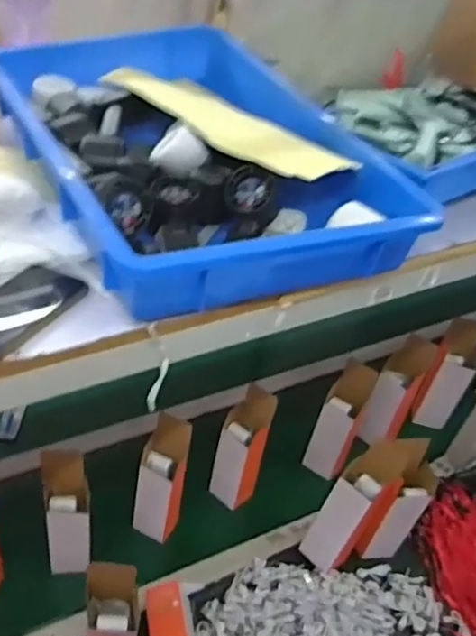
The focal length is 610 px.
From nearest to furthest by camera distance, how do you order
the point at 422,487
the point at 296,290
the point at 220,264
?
the point at 220,264 → the point at 296,290 → the point at 422,487

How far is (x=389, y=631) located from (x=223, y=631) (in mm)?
272

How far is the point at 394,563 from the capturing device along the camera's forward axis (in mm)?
1041

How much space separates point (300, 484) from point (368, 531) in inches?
8.01

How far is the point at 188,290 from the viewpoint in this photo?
59.7 cm

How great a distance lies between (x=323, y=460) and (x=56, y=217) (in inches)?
28.03

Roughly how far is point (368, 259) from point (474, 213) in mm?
289

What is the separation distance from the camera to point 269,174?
0.706 metres

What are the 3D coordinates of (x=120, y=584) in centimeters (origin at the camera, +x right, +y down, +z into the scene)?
(-15.0, 33.9, 72.1)

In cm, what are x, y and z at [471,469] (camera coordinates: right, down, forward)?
(47.9, 32.3, 129.4)

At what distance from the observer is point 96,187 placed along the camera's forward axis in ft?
2.089

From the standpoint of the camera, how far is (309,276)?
676 mm

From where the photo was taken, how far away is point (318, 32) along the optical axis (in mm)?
1004

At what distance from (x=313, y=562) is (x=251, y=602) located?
156 mm

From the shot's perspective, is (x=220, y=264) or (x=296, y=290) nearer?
(x=220, y=264)

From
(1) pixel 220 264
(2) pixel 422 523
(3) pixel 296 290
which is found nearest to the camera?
(1) pixel 220 264

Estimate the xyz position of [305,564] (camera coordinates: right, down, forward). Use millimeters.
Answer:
(114, 426, 1014)

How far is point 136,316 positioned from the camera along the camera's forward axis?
59.4 cm

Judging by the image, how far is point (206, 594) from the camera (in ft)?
3.058

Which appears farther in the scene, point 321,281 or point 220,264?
point 321,281

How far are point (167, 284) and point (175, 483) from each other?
0.464m

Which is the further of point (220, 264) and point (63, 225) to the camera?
point (63, 225)

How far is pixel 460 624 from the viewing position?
0.961m
